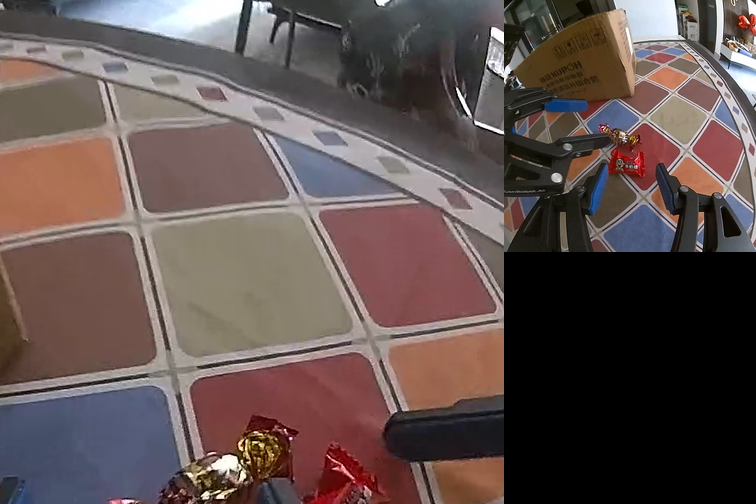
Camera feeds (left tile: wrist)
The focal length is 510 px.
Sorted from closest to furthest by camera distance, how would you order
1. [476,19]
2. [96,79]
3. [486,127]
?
[96,79] → [476,19] → [486,127]

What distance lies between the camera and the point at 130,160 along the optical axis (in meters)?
0.25

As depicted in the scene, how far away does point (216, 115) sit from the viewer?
0.921ft

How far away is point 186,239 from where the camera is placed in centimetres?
21.3

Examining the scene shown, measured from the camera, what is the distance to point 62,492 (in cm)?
13.6

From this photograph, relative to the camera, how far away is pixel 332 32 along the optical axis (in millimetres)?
2127

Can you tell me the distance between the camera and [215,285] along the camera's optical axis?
19.8cm

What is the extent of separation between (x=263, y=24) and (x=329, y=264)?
87.13 inches

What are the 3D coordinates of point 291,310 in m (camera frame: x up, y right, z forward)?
(-0.022, 0.015, 0.194)

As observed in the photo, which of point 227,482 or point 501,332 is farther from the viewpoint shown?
point 501,332

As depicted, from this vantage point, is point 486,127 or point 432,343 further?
point 486,127

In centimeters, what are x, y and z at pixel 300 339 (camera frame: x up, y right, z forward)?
(-3.2, 1.8, 18.5)

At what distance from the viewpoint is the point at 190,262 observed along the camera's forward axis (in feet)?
0.67

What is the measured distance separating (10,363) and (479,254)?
8.44 inches

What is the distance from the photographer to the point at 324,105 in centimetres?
30.3

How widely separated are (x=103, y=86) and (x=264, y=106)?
99 millimetres

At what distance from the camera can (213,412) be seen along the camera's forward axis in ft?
0.53

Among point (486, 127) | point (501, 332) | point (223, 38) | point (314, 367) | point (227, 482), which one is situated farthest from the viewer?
point (223, 38)

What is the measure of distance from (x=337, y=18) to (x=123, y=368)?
4.197ft

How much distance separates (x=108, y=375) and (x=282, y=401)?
0.200 ft

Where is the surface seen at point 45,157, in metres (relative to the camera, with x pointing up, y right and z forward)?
(0.053, -0.104, 0.245)

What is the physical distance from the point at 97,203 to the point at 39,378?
9.1 centimetres

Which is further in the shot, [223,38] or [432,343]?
[223,38]
